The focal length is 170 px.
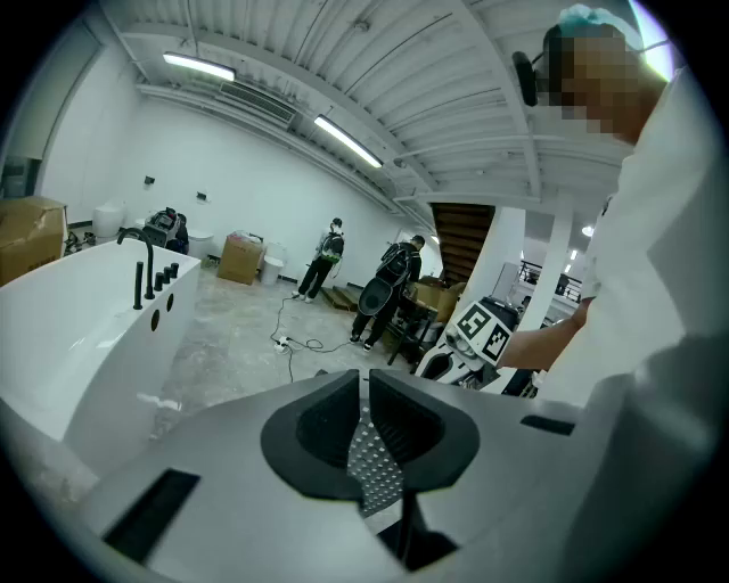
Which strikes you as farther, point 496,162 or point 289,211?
point 289,211

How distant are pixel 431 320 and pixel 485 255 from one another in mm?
1184

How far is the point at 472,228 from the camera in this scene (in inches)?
109.83

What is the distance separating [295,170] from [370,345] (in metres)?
3.338

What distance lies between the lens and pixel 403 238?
467.5 centimetres

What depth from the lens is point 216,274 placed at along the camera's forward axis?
2.132 meters

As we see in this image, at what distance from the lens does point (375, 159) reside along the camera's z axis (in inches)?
84.85

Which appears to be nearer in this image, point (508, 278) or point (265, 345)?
point (265, 345)

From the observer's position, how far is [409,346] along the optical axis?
7.674 feet

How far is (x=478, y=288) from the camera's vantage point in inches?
84.29

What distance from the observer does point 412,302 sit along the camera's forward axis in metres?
2.246

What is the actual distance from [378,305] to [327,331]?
0.799 metres

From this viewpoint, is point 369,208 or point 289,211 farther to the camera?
point 369,208

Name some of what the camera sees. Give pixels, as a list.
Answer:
- bathtub (81, 329)

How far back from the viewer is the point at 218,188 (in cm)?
217.3

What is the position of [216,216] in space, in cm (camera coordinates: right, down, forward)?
(-256.9, -127.8, 234.0)

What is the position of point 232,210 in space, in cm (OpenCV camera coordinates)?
(-231.1, -141.1, 245.1)

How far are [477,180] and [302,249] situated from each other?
3340 millimetres
